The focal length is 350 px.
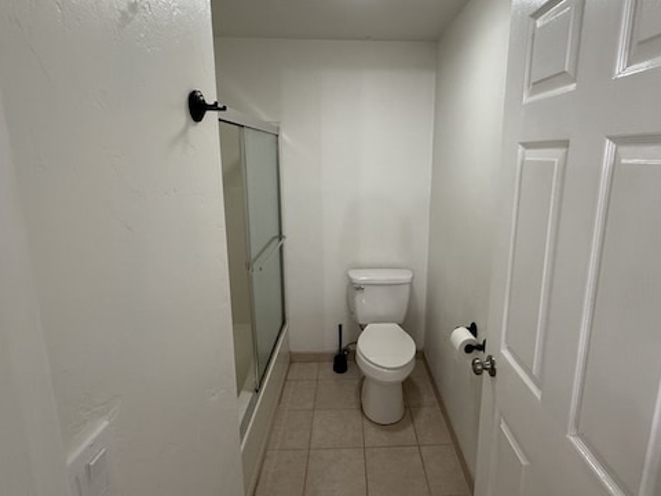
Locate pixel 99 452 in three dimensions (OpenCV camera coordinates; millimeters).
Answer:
(-341, 303, 594)

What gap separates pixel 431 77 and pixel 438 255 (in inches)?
45.6

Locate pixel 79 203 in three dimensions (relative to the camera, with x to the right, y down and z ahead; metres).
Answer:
(-0.35, -0.07, 0.53)

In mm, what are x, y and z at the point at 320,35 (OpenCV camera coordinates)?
(-51, -1308, 2038)

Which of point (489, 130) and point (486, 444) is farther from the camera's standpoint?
point (489, 130)

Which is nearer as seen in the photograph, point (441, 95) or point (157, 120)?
point (157, 120)

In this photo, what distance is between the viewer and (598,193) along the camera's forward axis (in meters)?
0.57

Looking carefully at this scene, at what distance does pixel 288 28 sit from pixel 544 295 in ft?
6.47

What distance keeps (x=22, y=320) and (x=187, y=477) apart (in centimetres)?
67

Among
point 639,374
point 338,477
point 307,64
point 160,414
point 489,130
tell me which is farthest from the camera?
point 307,64

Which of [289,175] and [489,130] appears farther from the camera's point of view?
[289,175]

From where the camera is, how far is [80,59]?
512 mm

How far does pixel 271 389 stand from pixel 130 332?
1.66 meters

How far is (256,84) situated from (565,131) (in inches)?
78.4

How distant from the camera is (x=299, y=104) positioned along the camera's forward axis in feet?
7.30

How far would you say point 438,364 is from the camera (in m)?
2.25

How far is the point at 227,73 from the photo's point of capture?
86.6 inches

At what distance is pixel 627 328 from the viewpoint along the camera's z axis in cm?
52

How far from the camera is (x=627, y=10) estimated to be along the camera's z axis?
483 millimetres

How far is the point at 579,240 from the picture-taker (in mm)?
623

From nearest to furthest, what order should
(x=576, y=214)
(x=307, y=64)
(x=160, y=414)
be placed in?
1. (x=576, y=214)
2. (x=160, y=414)
3. (x=307, y=64)

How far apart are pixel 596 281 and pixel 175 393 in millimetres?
878

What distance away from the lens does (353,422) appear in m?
2.12
